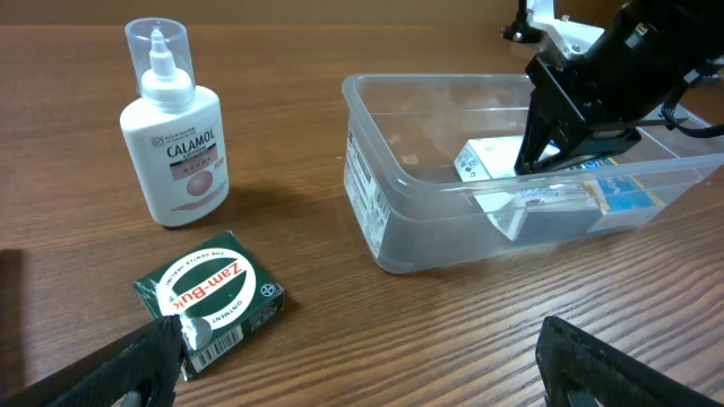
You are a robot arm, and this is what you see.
### Calculate the distance from the point at [641, 347] to the point at [694, 23].
Options: 43 centimetres | 5 centimetres | 21 centimetres | 11 centimetres
21 centimetres

### depth check: the point at [464, 339] beyond the point at [414, 202]?
Options: No | Yes
Yes

### Need depth of the point at [268, 243] from the camera.
Options: 44 centimetres | 28 centimetres | 70 centimetres | 112 centimetres
28 centimetres

### How far are the point at [152, 219] and the point at [414, 202] from each other?
Options: 20 centimetres | 12 centimetres
20 centimetres

### Would you say the point at [517, 163] is behind the point at [694, 23], depth-wise, from the camera's view?
Options: Yes | No
Yes

### Along the viewing direction, how far away is the point at [641, 347]?
Options: 56 centimetres | 12 centimetres | 6 centimetres | 26 centimetres
26 centimetres

### please estimate depth for the point at [152, 219]
Options: 13 centimetres | 27 centimetres
27 centimetres

